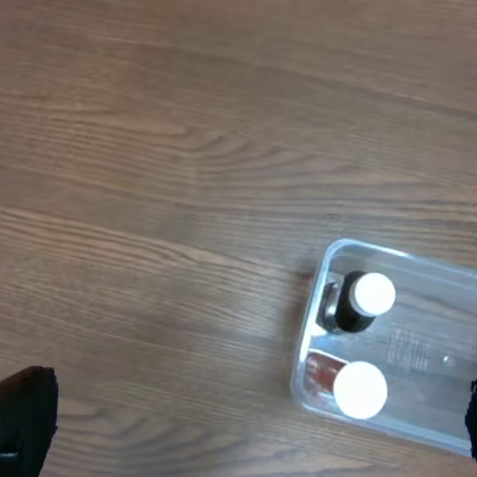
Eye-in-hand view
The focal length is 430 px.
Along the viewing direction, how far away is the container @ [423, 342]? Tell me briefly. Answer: The depth at the container @ [423, 342] is 418 mm.
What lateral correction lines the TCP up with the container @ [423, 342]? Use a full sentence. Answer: The lateral move that lines the hand up with the container @ [423, 342] is 158 mm right.
